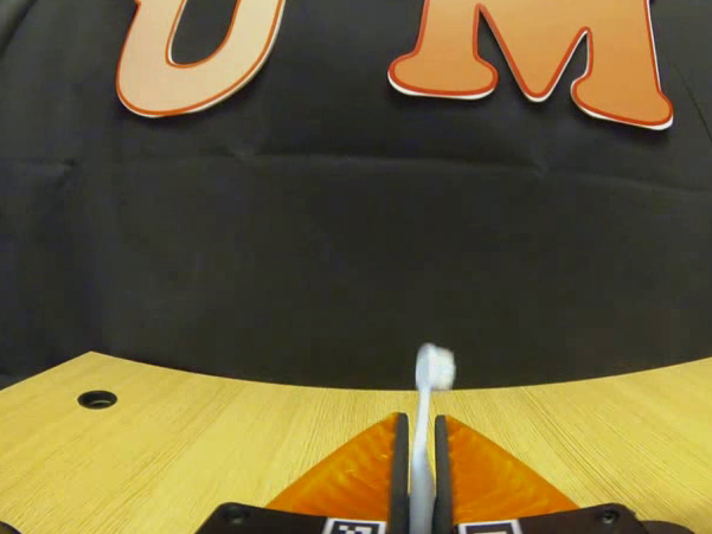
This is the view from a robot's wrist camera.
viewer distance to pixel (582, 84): 35.1 centimeters.
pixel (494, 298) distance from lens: 44.3 centimeters.
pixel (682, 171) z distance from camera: 35.7 centimeters.
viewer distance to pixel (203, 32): 39.7 centimeters.
